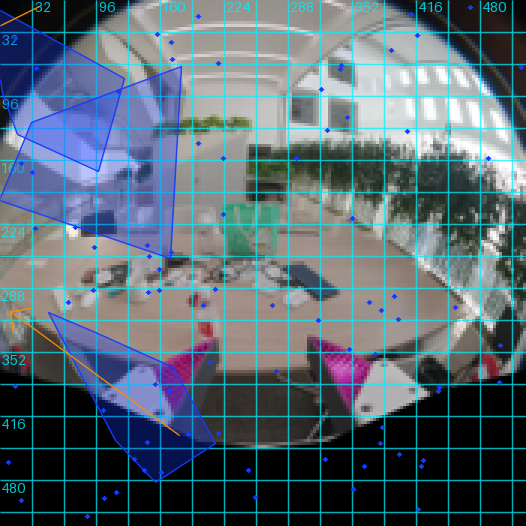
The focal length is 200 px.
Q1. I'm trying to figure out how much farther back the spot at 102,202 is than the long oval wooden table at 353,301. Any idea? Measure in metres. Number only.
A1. 2.73

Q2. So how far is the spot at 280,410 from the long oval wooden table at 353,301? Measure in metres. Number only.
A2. 0.97

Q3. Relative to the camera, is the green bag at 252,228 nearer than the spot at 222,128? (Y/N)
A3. Y

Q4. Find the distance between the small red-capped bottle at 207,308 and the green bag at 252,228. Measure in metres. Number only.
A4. 0.54

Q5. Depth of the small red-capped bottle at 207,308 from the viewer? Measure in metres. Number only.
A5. 0.49

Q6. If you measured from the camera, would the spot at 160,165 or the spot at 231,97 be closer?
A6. spot at 160,165

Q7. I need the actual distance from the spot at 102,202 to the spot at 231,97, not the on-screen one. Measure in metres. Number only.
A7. 5.19

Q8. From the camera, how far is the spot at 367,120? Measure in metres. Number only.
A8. 4.26

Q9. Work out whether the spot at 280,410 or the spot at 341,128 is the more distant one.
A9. spot at 341,128

